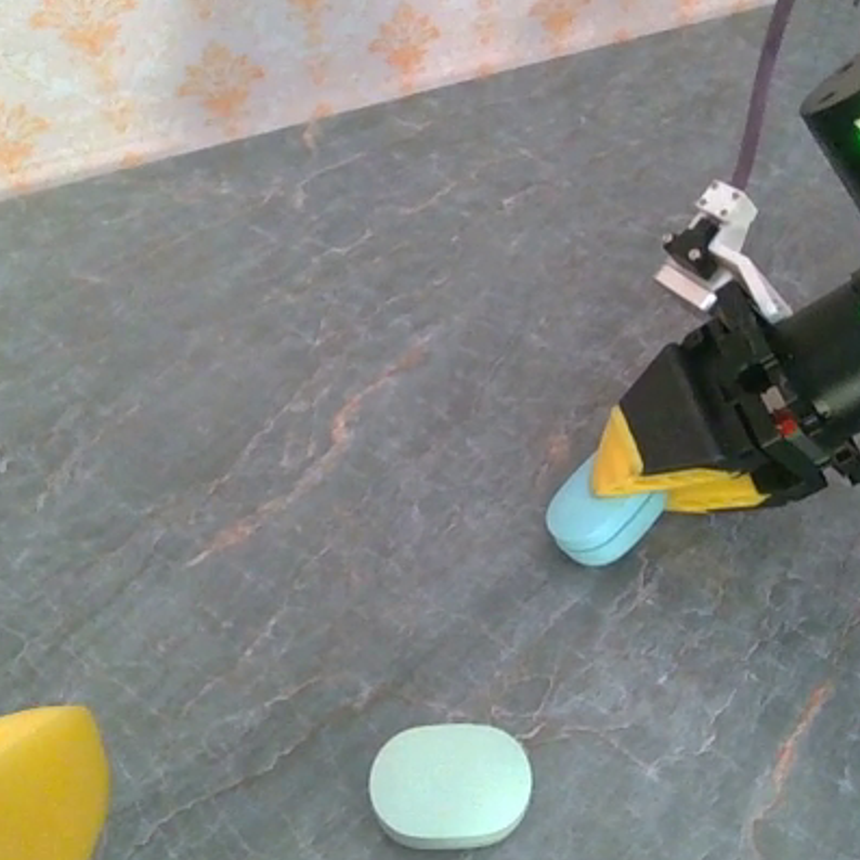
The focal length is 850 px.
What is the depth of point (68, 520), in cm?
39.5
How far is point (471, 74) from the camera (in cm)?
68.7
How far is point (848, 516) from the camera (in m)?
0.43
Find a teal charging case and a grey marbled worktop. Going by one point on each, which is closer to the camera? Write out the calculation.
Teal charging case: at (594, 520), depth ≈ 38.0 cm
Grey marbled worktop: at (180, 436), depth ≈ 43.0 cm
Depths: 38.0 < 43.0
Closer: teal charging case
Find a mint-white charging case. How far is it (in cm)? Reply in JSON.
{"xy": [453, 785], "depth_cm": 30.8}
